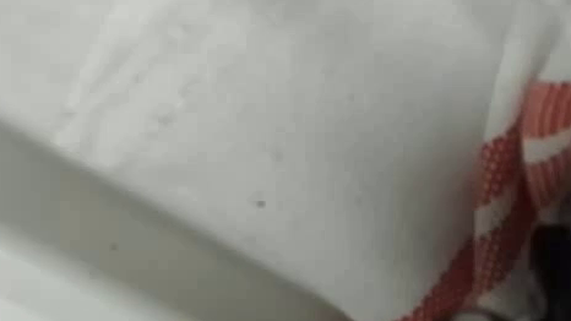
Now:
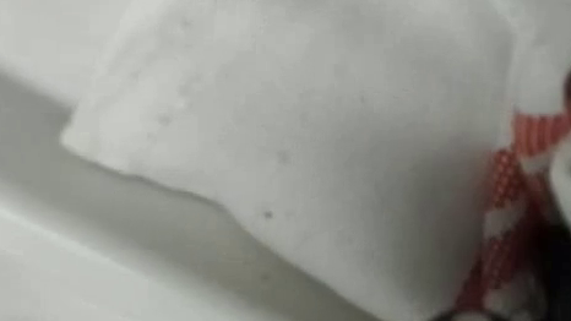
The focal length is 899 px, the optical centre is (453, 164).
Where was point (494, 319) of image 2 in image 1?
on the gripper
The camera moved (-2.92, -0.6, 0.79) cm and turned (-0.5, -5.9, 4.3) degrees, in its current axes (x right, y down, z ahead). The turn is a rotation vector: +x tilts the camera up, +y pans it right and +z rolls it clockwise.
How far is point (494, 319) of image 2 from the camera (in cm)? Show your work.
In image 1: it moves with the camera, so can't triangulate
Depth ≈ 12.1 cm
